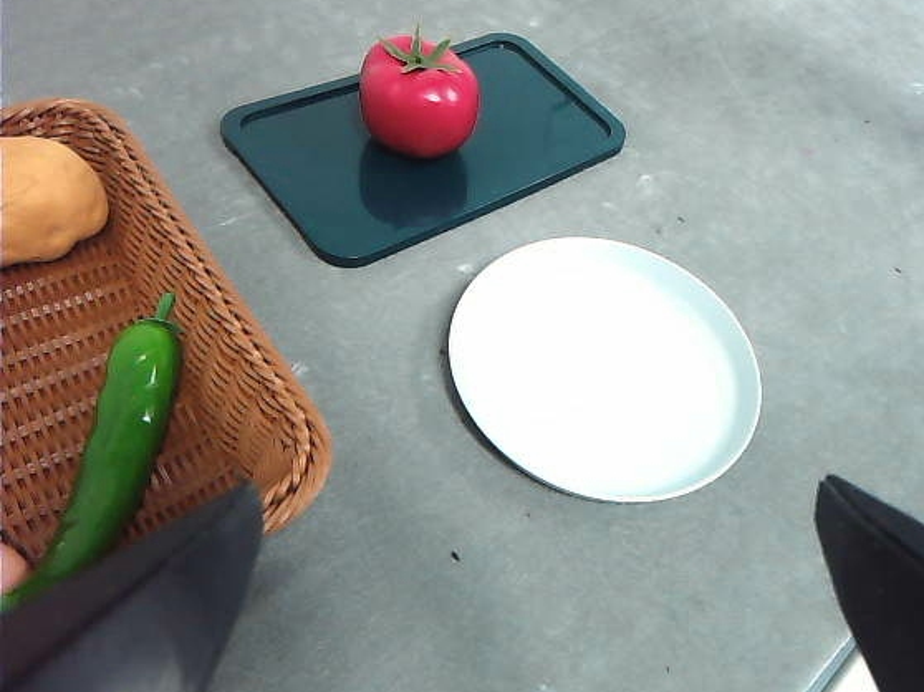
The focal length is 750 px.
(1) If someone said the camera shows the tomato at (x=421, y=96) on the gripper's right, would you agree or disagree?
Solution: Disagree
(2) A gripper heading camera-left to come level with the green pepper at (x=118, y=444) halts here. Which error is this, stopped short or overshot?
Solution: Stopped short
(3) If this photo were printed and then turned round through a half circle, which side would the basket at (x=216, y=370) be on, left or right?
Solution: Right
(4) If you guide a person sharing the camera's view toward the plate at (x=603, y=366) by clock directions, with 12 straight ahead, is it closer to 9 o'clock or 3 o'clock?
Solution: 3 o'clock
